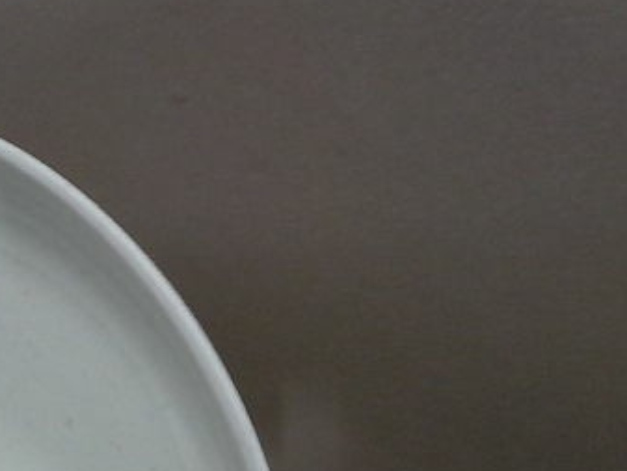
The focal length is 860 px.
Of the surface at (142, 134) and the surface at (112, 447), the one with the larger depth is the surface at (142, 134).
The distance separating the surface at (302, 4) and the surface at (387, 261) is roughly 7.1 centimetres.
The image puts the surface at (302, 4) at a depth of 22.5 centimetres.
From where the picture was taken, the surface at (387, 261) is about 22.6 centimetres away.
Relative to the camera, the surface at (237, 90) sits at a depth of 23.0 centimetres.
